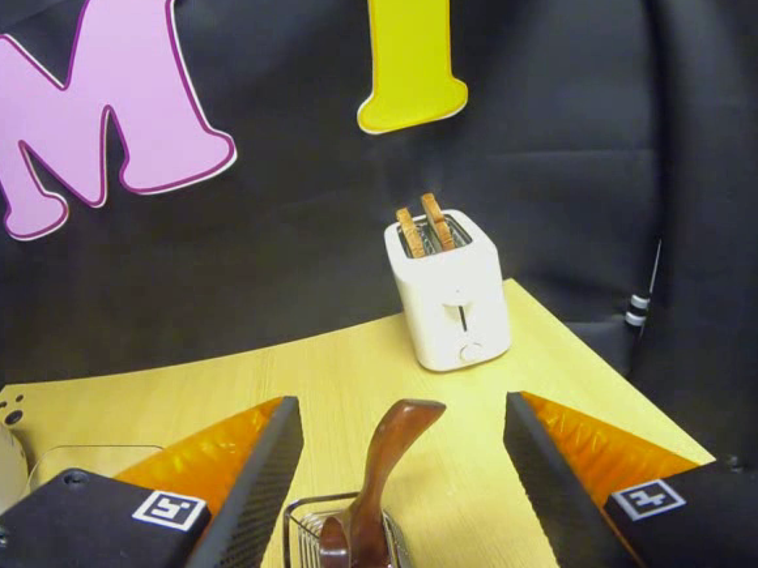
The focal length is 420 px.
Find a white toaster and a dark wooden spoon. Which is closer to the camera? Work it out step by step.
White toaster: at (448, 282), depth ≈ 44.4 cm
Dark wooden spoon: at (390, 439), depth ≈ 21.4 cm
Compare the depths: 21.4 < 44.4
Closer to the camera: dark wooden spoon
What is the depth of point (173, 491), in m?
0.073
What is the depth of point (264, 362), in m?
0.603
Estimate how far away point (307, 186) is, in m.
0.539
